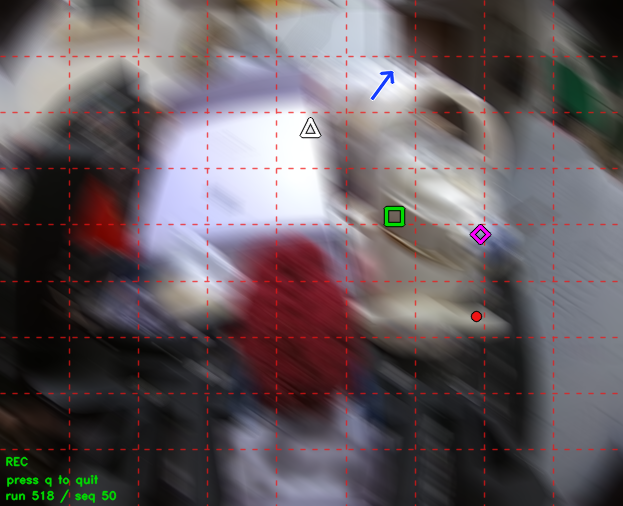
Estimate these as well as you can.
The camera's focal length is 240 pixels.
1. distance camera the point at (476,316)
114 mm
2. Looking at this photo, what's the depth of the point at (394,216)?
113 mm
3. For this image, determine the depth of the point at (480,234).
88 mm
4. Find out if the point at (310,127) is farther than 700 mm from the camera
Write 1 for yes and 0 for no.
0
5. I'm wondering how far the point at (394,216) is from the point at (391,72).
288 mm
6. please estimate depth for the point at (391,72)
241 mm
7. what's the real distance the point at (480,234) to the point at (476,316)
55 mm
